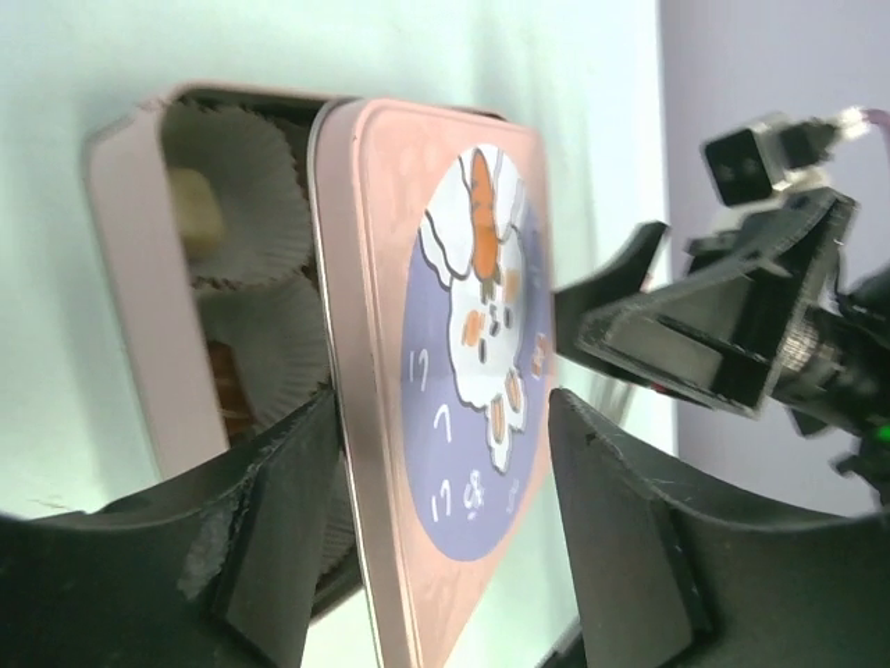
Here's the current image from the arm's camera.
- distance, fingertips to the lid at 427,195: 0.061 m
